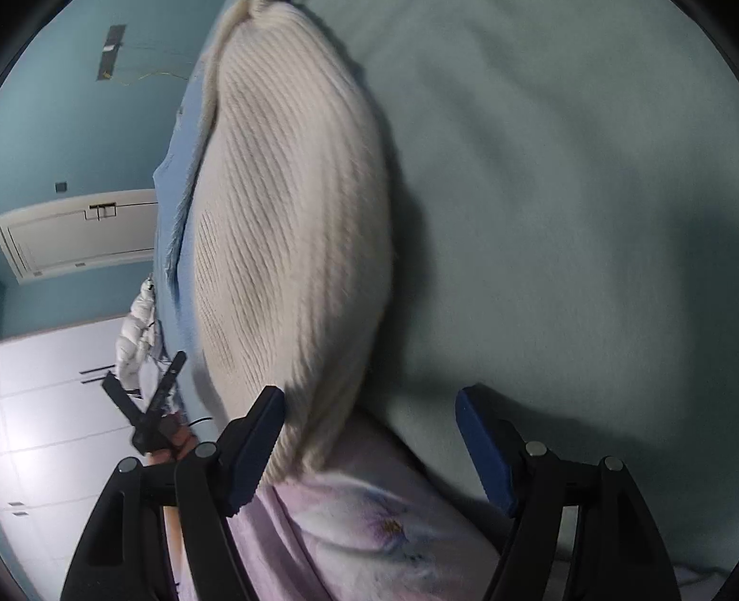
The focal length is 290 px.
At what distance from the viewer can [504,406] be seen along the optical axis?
0.331 feet

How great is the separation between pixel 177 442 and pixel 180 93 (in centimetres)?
180.7

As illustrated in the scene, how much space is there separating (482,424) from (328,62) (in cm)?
17.2

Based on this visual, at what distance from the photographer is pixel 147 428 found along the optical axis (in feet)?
0.696

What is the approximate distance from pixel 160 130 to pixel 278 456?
201.6 cm

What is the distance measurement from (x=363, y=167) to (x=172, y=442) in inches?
12.28

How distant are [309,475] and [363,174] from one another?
0.131 m

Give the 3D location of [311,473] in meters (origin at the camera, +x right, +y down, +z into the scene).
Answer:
(-0.026, 0.077, 0.113)

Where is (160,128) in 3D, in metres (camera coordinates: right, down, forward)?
(-1.290, -1.059, 1.207)

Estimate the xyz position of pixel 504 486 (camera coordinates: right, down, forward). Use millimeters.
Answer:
(34, 47, 57)

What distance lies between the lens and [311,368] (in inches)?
4.33

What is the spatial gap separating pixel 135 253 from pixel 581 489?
9.502ft

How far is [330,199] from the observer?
0.358ft

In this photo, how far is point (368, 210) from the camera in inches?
4.33

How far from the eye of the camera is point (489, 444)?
7.0 centimetres

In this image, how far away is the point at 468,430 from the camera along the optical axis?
0.087 m

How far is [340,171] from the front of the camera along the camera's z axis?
0.353ft

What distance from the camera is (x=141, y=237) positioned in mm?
1855
